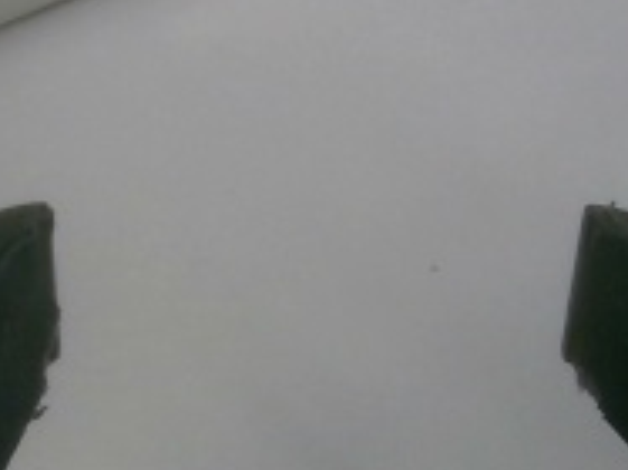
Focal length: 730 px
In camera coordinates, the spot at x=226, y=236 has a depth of 0.25 m.
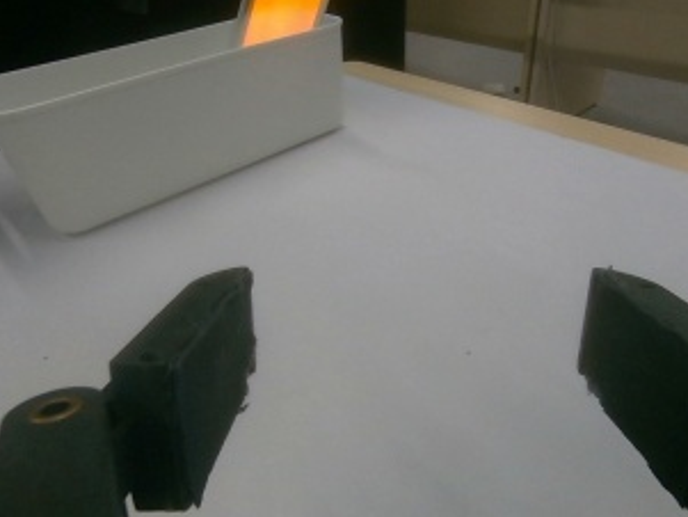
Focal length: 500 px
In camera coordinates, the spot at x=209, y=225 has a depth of 0.36 m.
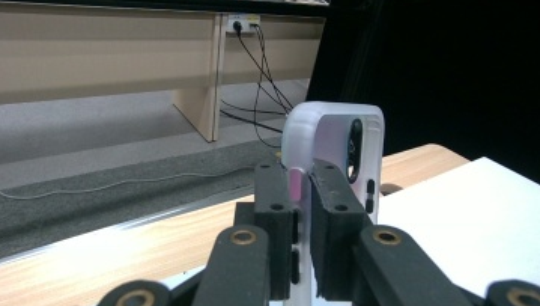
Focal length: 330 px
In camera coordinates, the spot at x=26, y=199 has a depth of 1.28 m.
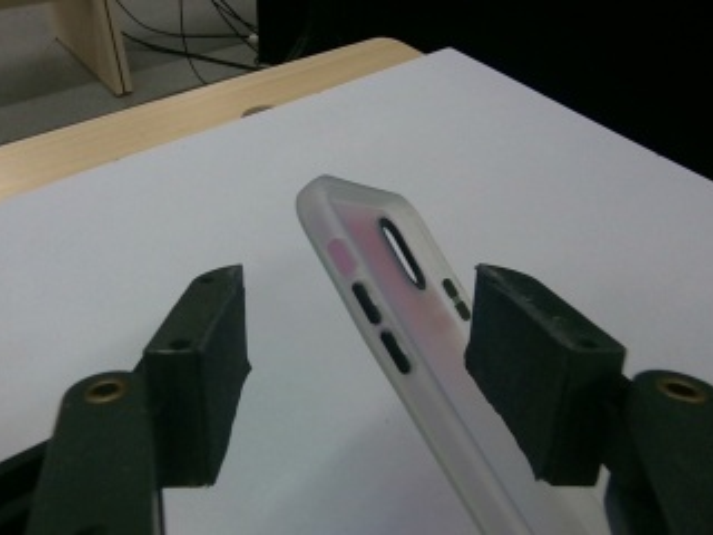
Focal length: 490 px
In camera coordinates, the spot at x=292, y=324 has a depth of 0.30 m.
